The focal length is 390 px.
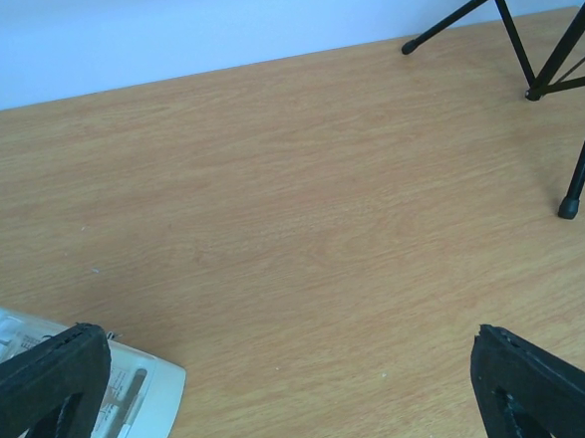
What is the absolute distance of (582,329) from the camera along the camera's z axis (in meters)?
0.39

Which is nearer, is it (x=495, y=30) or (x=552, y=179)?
(x=552, y=179)

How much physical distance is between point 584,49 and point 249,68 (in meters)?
0.57

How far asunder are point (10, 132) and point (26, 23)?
148 mm

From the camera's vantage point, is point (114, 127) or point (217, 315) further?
point (114, 127)

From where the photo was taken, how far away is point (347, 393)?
35.8cm

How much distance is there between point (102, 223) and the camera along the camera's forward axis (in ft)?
1.48

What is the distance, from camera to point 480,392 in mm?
92

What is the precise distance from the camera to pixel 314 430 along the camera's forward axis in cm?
34.1

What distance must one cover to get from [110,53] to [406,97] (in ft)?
1.43

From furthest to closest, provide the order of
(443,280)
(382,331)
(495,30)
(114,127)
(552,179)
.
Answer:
(495,30) > (114,127) > (552,179) > (443,280) > (382,331)

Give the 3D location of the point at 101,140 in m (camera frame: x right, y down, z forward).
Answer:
(-0.261, -0.107, 0.524)

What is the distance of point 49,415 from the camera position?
0.267 ft

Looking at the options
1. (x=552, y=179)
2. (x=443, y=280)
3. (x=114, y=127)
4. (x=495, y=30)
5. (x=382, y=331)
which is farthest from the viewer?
(x=495, y=30)

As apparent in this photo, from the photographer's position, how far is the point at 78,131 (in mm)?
533

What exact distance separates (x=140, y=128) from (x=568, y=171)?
578 mm

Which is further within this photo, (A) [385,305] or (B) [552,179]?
(B) [552,179]

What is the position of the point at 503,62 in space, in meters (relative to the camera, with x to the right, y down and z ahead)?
(0.348, -0.259, 0.635)

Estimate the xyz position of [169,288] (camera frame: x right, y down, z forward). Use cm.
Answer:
(-12.9, 7.3, 41.0)

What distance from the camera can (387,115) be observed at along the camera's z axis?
56.0cm

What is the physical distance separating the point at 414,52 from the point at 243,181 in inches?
15.23

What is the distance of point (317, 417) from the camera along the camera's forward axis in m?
0.35

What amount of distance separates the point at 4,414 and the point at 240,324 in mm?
336
